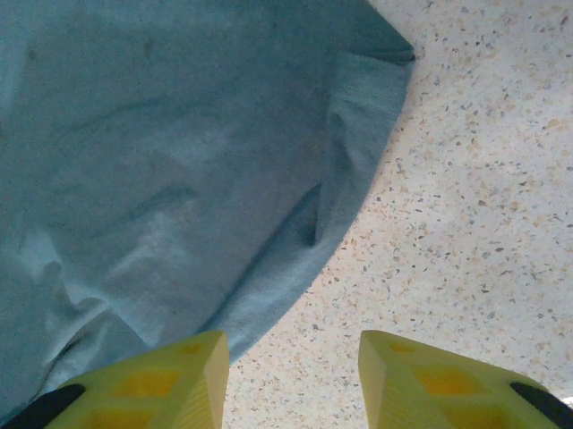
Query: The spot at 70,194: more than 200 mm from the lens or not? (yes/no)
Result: Yes.
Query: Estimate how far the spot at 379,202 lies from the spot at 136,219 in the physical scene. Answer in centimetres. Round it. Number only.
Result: 20
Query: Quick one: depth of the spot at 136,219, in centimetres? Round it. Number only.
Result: 29
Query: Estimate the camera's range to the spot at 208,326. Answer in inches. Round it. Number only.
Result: 10
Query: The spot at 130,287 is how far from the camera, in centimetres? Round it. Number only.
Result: 30
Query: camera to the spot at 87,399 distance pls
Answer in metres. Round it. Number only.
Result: 0.06
